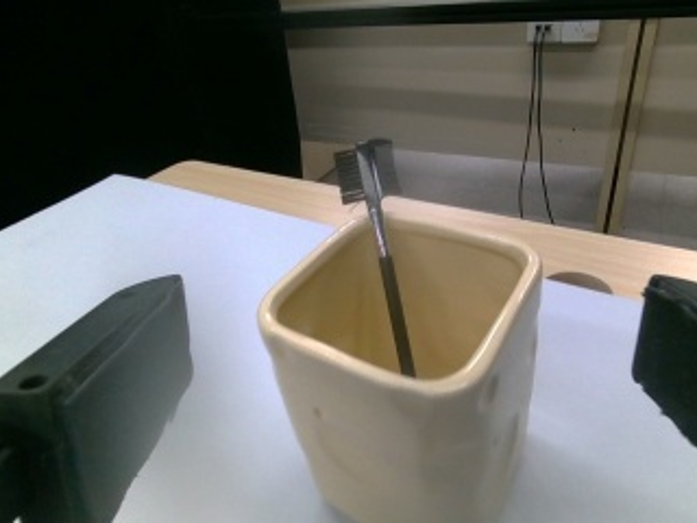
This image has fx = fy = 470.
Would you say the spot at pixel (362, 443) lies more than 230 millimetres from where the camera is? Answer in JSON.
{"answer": false}
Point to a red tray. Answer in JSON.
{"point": null}
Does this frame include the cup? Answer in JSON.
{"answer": true}
